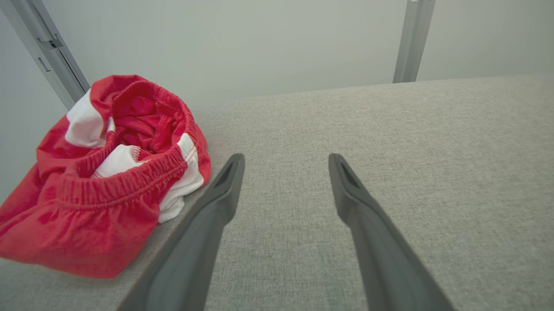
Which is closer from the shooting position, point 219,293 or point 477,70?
point 219,293

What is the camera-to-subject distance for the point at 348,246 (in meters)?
0.137

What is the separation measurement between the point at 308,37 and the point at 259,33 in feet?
0.447

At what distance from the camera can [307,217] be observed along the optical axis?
0.517 ft

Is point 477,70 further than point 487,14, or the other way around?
point 477,70

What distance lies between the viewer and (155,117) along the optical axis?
251mm

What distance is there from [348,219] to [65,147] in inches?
9.16

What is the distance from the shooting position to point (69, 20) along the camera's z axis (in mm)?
542

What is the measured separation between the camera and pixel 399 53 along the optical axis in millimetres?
599

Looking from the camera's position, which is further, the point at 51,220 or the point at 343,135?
the point at 343,135

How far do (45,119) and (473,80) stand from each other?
90.2 cm

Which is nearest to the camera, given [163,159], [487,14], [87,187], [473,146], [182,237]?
[182,237]

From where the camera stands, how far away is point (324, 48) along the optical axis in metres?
0.593

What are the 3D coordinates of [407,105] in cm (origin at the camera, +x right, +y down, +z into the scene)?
(17.0, -5.6, 27.3)

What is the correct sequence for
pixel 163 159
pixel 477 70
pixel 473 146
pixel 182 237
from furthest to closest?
pixel 477 70 > pixel 473 146 > pixel 163 159 > pixel 182 237

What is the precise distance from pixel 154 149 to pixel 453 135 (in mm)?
319

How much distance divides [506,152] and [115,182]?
0.307 meters

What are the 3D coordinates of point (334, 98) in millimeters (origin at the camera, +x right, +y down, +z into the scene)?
(88, -76, 322)

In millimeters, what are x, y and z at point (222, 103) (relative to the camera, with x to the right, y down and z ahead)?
(-96, -81, 376)

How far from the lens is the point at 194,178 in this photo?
0.604 ft

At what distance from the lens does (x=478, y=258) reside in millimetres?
121

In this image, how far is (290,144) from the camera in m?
0.232

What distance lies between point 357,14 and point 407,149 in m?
0.499
